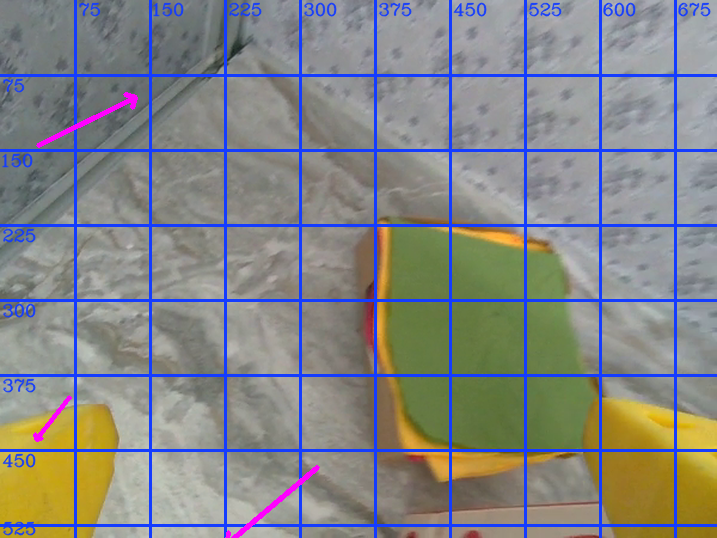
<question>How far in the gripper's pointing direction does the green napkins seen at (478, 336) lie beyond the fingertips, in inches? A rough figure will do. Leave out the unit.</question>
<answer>11</answer>
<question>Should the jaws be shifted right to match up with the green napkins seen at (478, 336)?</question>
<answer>yes</answer>
